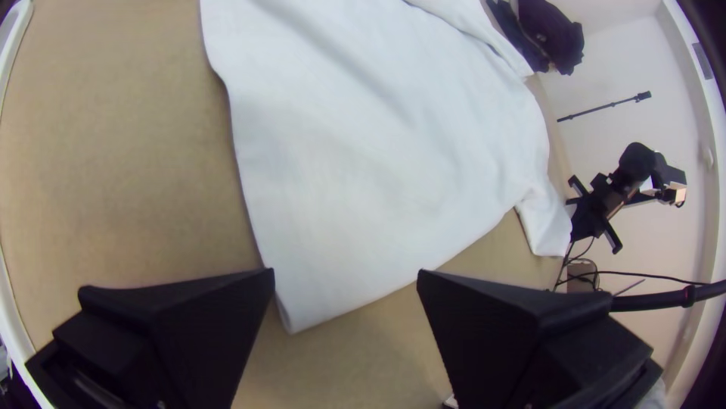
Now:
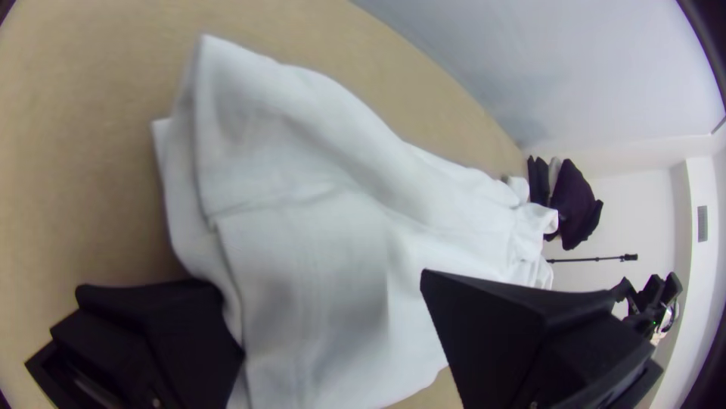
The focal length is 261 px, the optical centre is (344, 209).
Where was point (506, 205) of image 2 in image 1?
out of view
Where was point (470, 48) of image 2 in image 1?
out of view
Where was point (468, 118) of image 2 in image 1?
out of view
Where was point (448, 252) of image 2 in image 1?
out of view
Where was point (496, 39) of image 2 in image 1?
out of view
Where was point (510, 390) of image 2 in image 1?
on the gripper
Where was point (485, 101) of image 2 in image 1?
out of view
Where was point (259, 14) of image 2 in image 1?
out of view
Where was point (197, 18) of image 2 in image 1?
out of view
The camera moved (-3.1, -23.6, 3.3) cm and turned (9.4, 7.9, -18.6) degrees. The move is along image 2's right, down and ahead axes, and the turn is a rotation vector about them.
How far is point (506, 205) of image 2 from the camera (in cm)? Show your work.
Same point in image 1: out of view, so can't triangulate
Depth by eye ≈ 28.7 cm
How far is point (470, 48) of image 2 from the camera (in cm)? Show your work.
Same point in image 1: out of view, so can't triangulate
Depth by eye ≈ 36.9 cm
